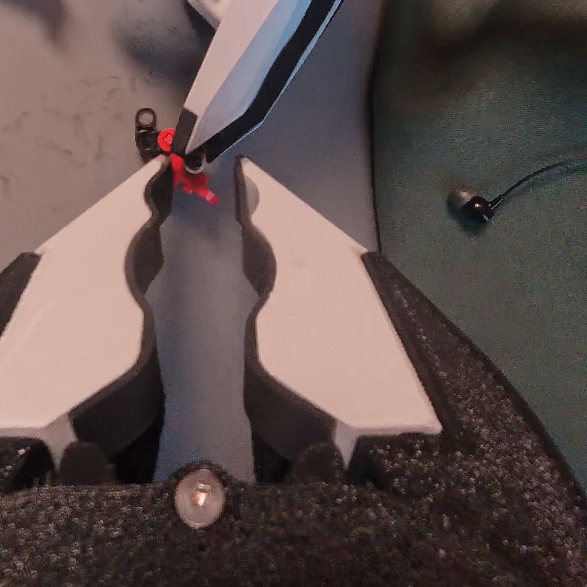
Input: Length of the straight line joining the spot at (301, 348) and the spot at (102, 495)? In inches, please.
Output: Straight line: 1.5 inches.
Input: For this image, determine the depth of the spot at (301, 348). In inches, please.
Output: Looks like 3.1 inches.
Input: Between the spot at (82, 389) and the spot at (319, 322), what's the distance? In inches, please.
Output: Looks like 1.6 inches.
Input: Can you tell how far the spot at (319, 322) is from the camera? In inches, please.
Output: Estimated at 3.3 inches.
Input: At what distance from the camera does the spot at (569, 172) appear? In inches, please.
Output: About 9.2 inches from the camera.
Input: how far away is the spot at (51, 254) from the camera in this shot
In inches, please.
Output: 3.4 inches, roughly.
